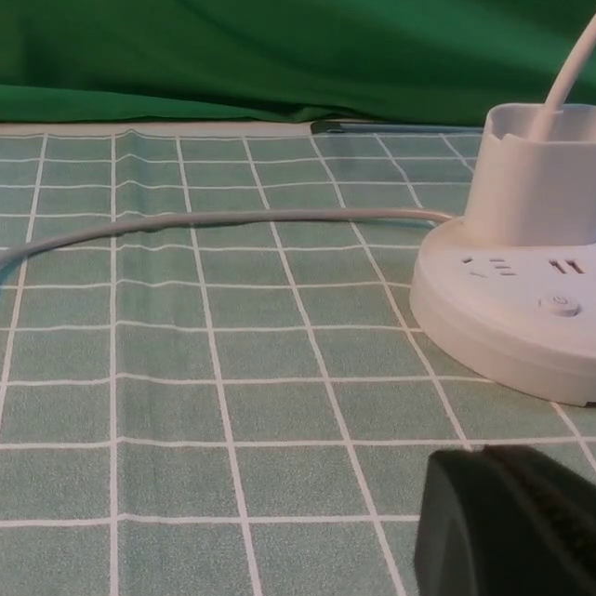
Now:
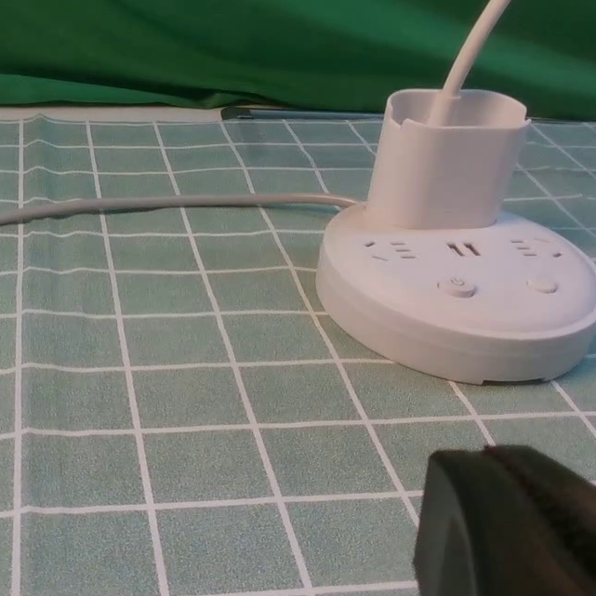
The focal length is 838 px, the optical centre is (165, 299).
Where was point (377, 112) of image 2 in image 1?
[473, 126]
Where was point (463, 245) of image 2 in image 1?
[565, 262]
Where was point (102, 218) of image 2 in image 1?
[193, 232]
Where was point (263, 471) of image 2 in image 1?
[358, 489]
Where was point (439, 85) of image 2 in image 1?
[540, 99]
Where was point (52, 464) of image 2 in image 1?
[147, 473]
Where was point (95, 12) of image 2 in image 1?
[186, 29]
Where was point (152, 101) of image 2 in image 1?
[241, 116]
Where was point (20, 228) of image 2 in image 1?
[113, 241]
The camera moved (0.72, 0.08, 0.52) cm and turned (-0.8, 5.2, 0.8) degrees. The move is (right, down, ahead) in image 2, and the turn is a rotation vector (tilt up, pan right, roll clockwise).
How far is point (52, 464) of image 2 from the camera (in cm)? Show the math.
In image 1: (147, 473)
Lens distortion: small
Corrected for the turn = (147, 473) rotated by (0.8, -5.2, -0.8) degrees = (73, 463)
Disparity in x = 73 - 52 = 21 px
Pixels from centre = 73 - 165 = -92 px
Depth = (focal length × move right - pixels from centre × move ahead) / disparity = (838 × 0.72 - (-92) × 0.52) / 21 = (603.36 - (-47.84)) / 21 = 651.2 / 21 = 31.0 cm
